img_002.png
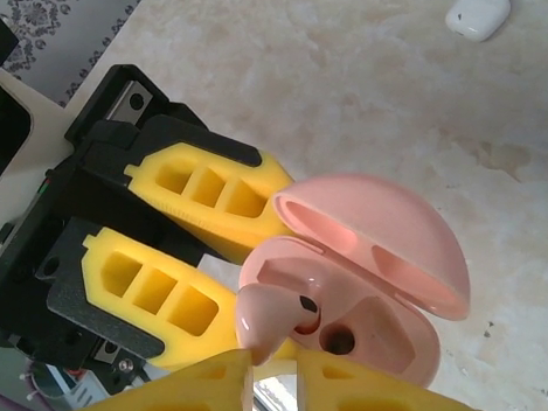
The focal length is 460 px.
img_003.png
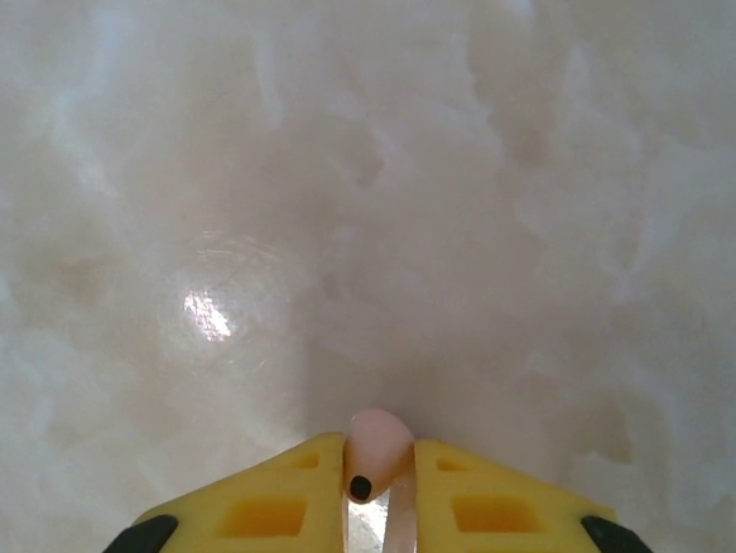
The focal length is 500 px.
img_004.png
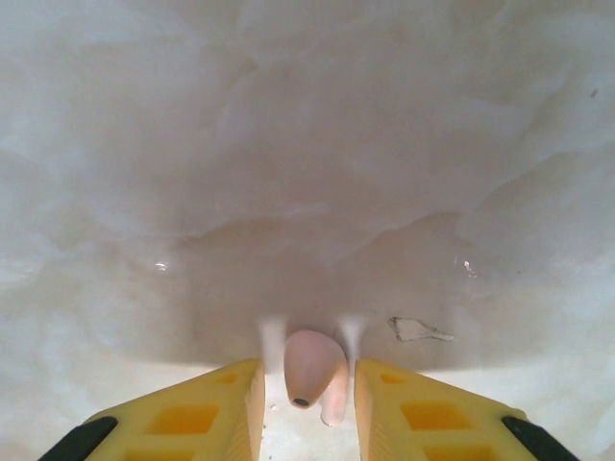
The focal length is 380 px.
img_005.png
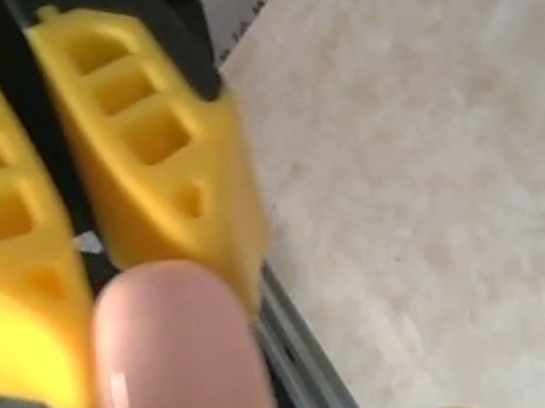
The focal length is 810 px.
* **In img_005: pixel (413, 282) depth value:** 49.9 cm
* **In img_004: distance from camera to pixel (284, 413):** 10.4 cm
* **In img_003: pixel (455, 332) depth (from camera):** 9.1 cm
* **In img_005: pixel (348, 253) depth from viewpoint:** 54.5 cm
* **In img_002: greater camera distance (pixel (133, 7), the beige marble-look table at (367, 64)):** pixel (133, 7)
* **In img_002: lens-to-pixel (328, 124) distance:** 44.4 cm
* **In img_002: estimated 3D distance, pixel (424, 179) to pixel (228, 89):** 24.3 cm
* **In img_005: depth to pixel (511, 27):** 51.0 cm
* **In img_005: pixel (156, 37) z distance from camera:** 14.2 cm
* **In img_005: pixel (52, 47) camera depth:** 14.0 cm
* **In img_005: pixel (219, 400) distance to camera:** 9.4 cm
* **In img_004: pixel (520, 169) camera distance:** 7.3 cm
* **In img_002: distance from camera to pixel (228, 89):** 51.2 cm
